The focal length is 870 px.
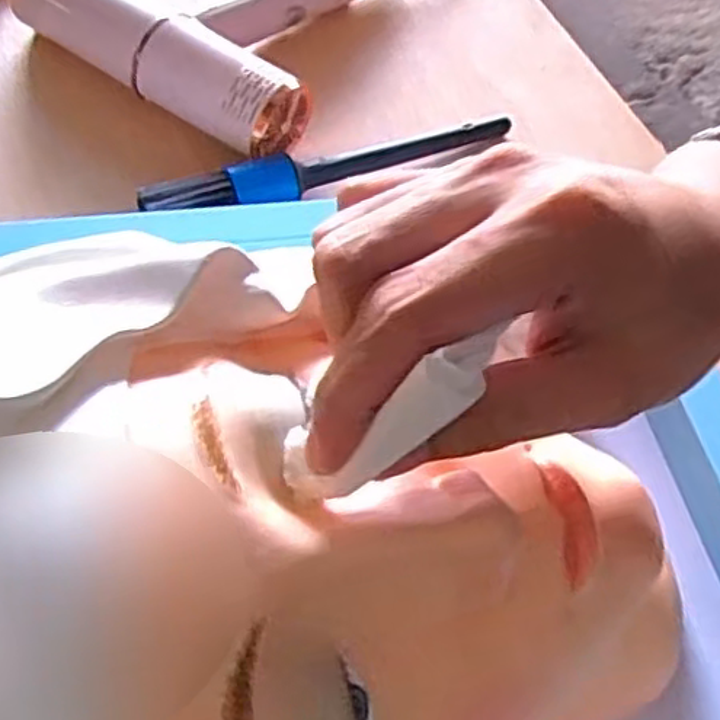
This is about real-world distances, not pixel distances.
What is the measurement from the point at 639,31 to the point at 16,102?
166.7cm

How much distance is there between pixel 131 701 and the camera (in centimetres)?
20.1

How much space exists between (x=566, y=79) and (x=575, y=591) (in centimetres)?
36.8

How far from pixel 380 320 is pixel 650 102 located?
1710 millimetres

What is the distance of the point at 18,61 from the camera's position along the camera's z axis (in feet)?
1.576

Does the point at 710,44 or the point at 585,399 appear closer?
the point at 585,399

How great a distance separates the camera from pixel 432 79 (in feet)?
1.683

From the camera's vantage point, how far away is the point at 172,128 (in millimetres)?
492

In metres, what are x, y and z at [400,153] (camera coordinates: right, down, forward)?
(0.022, -0.115, 0.471)

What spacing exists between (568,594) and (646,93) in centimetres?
168.5

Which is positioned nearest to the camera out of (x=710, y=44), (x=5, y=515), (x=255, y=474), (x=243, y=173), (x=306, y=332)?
(x=5, y=515)

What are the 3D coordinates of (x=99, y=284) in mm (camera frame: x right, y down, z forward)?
(-76, -22, 245)

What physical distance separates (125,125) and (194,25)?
0.257 ft

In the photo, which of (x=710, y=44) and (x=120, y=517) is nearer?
(x=120, y=517)

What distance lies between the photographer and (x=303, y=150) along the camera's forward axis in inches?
18.74

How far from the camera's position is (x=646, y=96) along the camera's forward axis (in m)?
1.733

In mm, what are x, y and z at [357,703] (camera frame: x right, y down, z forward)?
(-2, 83, 226)

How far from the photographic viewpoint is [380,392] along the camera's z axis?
7.89 inches

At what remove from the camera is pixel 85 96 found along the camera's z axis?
1.602ft

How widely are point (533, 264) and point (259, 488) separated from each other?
87mm

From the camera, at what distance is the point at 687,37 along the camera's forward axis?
1.832m

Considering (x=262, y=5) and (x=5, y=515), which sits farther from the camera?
(x=262, y=5)

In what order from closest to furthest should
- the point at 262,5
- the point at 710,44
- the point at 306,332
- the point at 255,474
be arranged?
the point at 255,474 → the point at 306,332 → the point at 262,5 → the point at 710,44
